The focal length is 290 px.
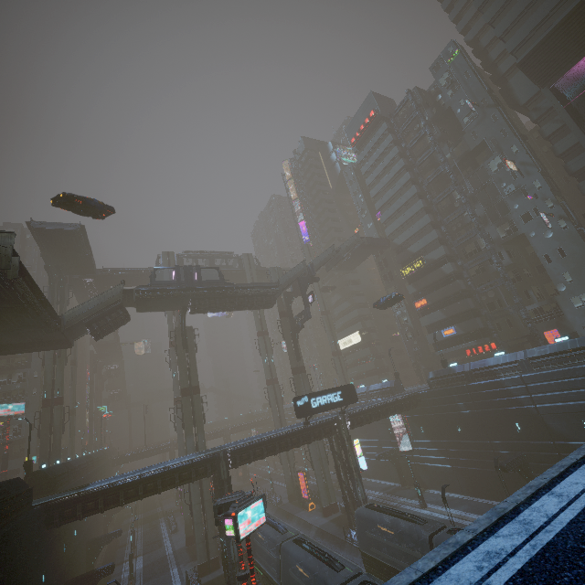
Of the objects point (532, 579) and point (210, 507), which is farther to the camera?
point (210, 507)

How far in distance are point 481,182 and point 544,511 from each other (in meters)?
49.3

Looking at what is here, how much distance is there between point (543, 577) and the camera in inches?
136

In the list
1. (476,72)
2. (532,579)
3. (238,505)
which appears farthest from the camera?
(476,72)

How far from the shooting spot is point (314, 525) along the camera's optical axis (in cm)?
3622

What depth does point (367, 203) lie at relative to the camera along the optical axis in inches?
2463

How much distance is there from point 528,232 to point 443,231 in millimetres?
10795

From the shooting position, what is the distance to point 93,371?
252ft

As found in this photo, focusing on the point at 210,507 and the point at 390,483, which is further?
the point at 390,483

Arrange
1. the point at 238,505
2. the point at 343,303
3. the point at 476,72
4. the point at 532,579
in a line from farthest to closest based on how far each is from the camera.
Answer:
the point at 343,303 → the point at 476,72 → the point at 238,505 → the point at 532,579

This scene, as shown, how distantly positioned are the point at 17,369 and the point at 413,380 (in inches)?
3100

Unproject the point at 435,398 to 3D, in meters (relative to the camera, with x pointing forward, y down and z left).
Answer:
(37.03, 13.48, -18.11)

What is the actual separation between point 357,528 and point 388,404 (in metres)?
14.5

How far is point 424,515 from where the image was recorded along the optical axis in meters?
32.1

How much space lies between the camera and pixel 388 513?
22625 mm

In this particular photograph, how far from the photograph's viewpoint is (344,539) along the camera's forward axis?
3102 centimetres

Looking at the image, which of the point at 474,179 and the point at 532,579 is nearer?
the point at 532,579

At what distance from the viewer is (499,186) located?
41.0m

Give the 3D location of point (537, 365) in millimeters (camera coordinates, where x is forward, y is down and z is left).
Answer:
(27766, 6898, -23297)

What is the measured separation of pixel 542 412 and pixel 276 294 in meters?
31.7

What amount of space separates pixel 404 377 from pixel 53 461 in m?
61.8

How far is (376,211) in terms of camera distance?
6188 cm

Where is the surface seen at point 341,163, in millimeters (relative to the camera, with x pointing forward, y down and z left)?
(77562, -34297, -12967)
